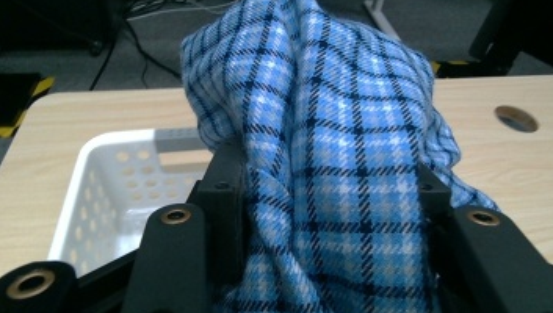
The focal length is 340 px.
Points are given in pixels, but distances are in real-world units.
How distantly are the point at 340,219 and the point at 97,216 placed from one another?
21.2cm

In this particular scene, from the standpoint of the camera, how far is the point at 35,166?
30.1 cm

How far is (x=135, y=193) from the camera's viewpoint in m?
0.27

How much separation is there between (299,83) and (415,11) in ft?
7.53

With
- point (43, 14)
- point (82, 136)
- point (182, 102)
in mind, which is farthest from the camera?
point (43, 14)

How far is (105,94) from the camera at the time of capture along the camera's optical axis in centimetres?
37.4

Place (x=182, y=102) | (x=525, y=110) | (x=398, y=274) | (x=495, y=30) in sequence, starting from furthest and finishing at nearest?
(x=495, y=30) > (x=525, y=110) > (x=182, y=102) > (x=398, y=274)

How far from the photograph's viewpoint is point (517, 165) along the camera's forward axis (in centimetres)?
35.2

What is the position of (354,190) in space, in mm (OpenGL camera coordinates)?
(15, -6, -63)

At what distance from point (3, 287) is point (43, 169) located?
294mm

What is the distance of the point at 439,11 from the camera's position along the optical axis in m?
2.07

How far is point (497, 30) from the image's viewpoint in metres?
1.14

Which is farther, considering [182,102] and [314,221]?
[182,102]

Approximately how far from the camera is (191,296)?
51 mm

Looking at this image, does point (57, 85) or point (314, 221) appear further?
point (57, 85)

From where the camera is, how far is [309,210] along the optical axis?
6.7 cm

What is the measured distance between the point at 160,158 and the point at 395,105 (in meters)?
0.21

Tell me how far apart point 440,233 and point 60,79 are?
1612 millimetres

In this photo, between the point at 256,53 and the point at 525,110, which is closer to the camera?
the point at 256,53

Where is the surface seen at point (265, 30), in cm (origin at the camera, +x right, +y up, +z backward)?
(-0.2, 2.9, -7.6)

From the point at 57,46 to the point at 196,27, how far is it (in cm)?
63.9

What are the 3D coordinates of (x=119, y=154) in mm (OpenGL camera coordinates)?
(-109, 2, -237)

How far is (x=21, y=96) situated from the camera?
47.80 inches
